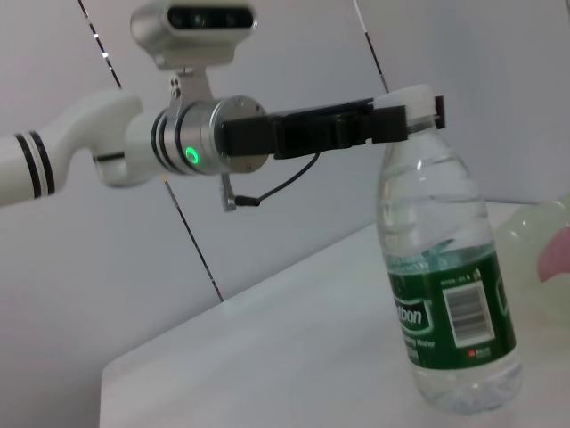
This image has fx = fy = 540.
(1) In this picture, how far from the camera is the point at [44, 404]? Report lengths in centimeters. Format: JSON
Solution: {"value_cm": 81.8}
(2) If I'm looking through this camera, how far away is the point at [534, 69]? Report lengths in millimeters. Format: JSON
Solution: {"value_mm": 605}
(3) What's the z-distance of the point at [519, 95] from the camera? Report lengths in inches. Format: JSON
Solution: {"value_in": 25.3}
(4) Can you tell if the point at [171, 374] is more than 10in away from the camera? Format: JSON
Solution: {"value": true}
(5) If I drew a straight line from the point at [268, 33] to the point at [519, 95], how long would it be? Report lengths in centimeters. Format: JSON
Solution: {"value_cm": 38.9}
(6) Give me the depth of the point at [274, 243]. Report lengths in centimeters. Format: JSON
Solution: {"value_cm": 90.2}
